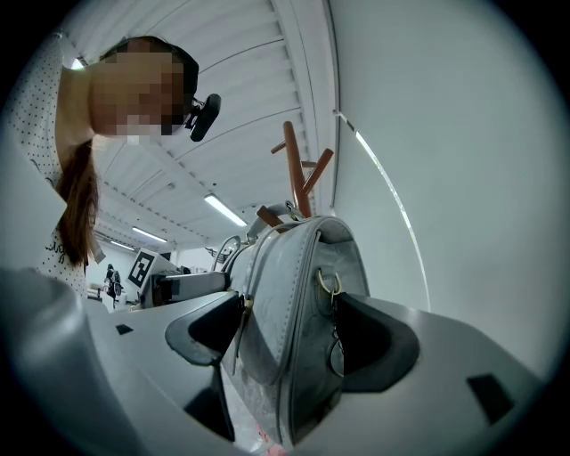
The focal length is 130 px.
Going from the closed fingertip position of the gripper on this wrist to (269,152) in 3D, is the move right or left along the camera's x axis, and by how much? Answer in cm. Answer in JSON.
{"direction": "left", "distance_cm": 21.8}

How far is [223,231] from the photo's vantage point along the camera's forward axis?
374.5 centimetres

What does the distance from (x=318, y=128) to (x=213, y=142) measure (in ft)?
4.14

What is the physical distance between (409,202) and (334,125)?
3.491 feet

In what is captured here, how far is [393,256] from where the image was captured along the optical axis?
653 millimetres

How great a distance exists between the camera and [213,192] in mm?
2255

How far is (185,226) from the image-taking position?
329.9 cm

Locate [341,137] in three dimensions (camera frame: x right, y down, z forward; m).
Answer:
(0.538, -0.876, 1.108)

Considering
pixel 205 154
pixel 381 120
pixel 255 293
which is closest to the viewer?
pixel 255 293

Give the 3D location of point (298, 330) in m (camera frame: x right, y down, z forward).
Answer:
(0.007, 0.056, 0.062)

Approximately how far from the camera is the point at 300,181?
0.877 feet

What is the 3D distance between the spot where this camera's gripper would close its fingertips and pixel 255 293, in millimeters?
24

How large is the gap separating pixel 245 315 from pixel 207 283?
0.288 feet

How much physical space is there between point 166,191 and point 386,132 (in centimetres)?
311.8

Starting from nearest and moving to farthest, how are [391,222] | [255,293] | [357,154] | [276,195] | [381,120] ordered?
[255,293]
[381,120]
[391,222]
[357,154]
[276,195]

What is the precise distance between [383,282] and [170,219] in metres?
4.29

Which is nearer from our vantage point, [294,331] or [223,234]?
[294,331]

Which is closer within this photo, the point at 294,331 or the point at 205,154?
the point at 294,331

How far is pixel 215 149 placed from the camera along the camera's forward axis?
1495 millimetres

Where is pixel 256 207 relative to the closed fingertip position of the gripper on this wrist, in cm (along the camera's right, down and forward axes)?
(-62.4, -48.5, 275.8)

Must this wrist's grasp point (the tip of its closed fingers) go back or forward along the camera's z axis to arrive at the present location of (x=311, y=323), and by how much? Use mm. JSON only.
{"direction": "back", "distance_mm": 35}

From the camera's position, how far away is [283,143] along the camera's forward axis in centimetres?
37.4

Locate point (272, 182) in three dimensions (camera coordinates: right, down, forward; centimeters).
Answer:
(-22.1, -77.5, 220.5)

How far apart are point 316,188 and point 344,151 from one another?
1.03 metres

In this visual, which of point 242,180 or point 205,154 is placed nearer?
point 205,154

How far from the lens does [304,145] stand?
63.80 inches

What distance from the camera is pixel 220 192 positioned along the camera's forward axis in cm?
228.4
